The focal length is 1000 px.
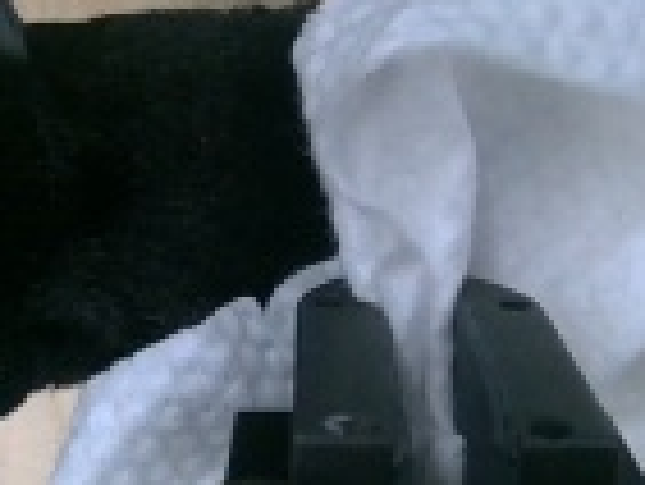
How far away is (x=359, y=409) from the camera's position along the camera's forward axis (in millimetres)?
79

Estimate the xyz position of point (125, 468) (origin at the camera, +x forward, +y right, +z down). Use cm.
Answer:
(10.8, -2.2, 2.5)

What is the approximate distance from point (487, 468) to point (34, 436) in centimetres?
18.2

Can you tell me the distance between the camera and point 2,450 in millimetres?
238

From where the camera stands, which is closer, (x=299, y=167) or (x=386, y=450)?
(x=386, y=450)

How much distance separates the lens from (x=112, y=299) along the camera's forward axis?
0.392ft

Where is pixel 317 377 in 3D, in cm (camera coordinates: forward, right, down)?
(8.4, 0.0, 1.2)

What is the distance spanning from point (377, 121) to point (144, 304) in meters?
0.042

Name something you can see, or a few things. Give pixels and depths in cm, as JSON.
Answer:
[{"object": "white wet wipe", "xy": [619, 80], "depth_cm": 9.1}]

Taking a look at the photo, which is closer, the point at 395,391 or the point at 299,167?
the point at 395,391

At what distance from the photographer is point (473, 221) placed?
0.339 feet

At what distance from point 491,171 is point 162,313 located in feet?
0.145

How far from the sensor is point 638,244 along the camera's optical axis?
106 millimetres

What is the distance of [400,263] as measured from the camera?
0.099 metres

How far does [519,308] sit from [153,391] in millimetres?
42

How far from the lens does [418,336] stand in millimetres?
99

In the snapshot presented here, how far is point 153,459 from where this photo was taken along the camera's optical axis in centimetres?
10.7
